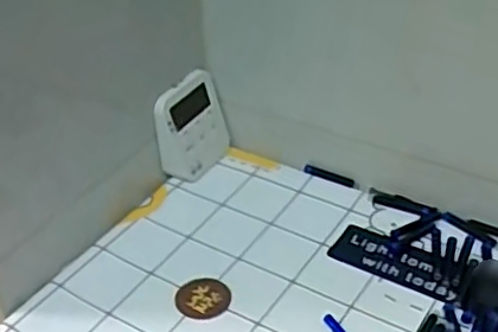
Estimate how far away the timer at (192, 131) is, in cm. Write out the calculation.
Endpoints: (194, 70), (194, 182)
Real size ≈ 9.9 cm
Size in pixels = 182 - 70 = 112 px
Focal length ≈ 700 px
Distance from the camera = focal length * real size / size in pixels = 700 * 9.9 / 112 = 61.9 cm
